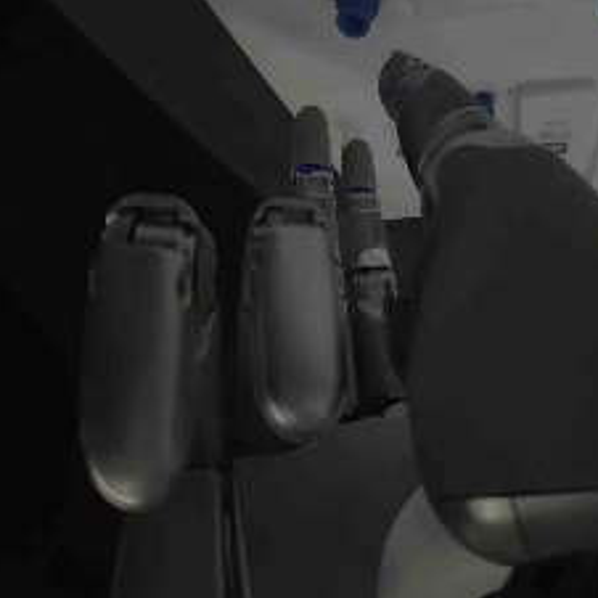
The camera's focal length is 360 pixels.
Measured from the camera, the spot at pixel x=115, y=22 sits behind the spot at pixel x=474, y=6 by 8.1 centimeters.
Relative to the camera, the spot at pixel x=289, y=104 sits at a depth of 23.6 centimeters.
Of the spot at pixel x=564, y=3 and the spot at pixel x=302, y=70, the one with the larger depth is the spot at pixel x=302, y=70.
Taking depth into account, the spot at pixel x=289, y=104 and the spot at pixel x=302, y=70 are 3.5 centimeters apart.
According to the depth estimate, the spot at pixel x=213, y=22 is 18.9 centimeters from the camera.
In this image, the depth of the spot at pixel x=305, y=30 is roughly 17.4 centimeters.
